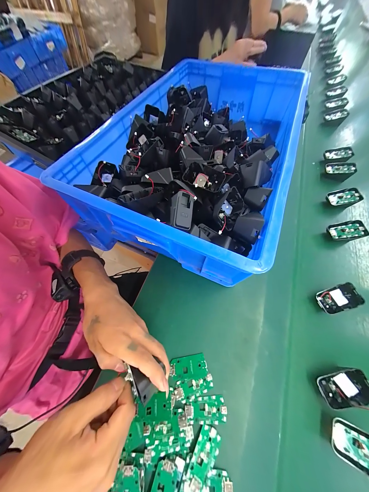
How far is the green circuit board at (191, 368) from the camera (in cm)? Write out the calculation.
Edges: (169, 372), (207, 364)
True span ≈ 6.5 cm
Apparent span = √((207 − 169)² + (372 − 364)²) = 39 px
Focal length ≈ 160 px
Distance = focal length × true span ÷ apparent span = 160 × 6.5 ÷ 39 = 26.7 cm
